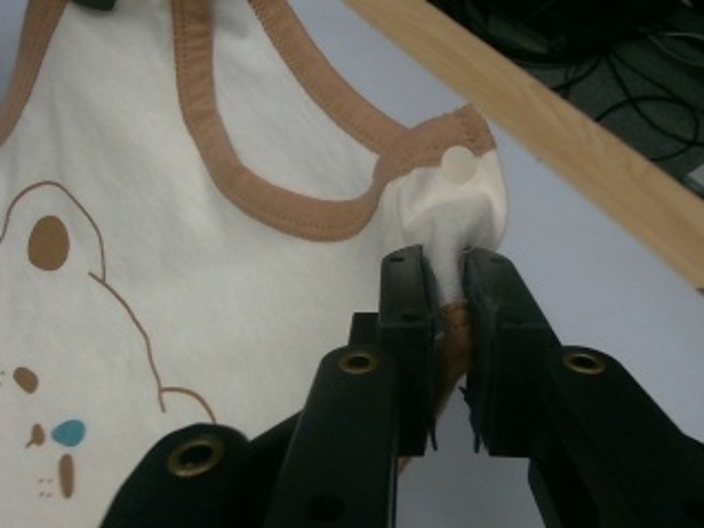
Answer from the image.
Please tell me the depth of the surface at (x=491, y=23) as seen from the camera. A rough figure will do.
Answer: 155 centimetres
Please tell me the depth of the surface at (x=326, y=47) as seen from the camera. A rough figure will do.
Answer: 40 centimetres
Which is closer to the camera if you compare the surface at (x=535, y=141) and the surface at (x=454, y=256)?
Answer: the surface at (x=454, y=256)
nearer the camera? the surface at (x=460, y=269) or the surface at (x=584, y=234)
Answer: the surface at (x=460, y=269)
Distance of the surface at (x=430, y=500) from the lens? A rough figure will do.
Answer: 20 centimetres
What is the true 3D distance from the surface at (x=535, y=141) to the surface at (x=491, y=23)? A rough figure will do.
Answer: 141 centimetres
